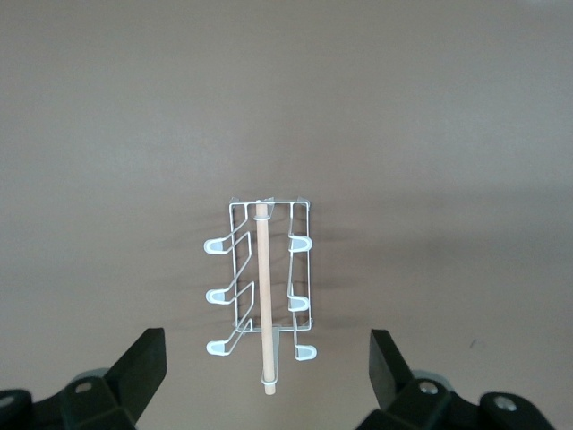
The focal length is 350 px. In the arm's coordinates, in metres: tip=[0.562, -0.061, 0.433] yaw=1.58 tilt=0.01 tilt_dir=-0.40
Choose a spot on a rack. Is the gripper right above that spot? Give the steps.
Rack: at (263, 210)
Where the gripper would land: (284, 230)
Offset right in the image: about -0.021 m
Offset up in the image: about 0.047 m
Image right, in the arm's axes = (cos(yaw), sin(yaw)) = (cos(1.58), sin(1.58)) = (-0.009, 1.000)
Image up, in the arm's axes = (-sin(yaw), cos(yaw)) = (-1.000, -0.009)
Move = offset right * image right + offset up * image up = -0.021 * (-0.009, 1.000) + 0.047 * (-1.000, -0.009) = (-0.047, -0.021) m
Target = tip + move = (0.562, -0.061) + (-0.047, -0.021) = (0.515, -0.082) m
Length of the move = sqrt((-0.047)^2 + (-0.021)^2) = 0.051 m
Lined up (within 0.02 m)? 0.051 >= 0.02, so no
